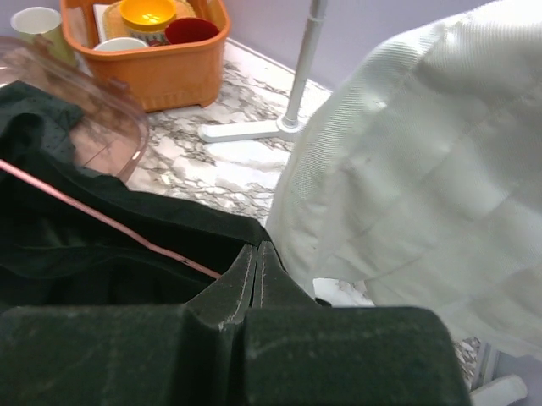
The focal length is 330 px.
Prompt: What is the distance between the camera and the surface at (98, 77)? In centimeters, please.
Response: 57.4 centimeters

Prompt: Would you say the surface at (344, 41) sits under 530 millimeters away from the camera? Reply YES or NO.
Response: NO

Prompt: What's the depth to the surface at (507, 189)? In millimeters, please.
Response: 160 millimeters

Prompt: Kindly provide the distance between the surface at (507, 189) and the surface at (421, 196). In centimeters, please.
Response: 3.9 centimeters

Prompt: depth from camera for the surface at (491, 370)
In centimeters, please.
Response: 53.1 centimeters

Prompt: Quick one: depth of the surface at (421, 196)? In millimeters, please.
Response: 177 millimeters

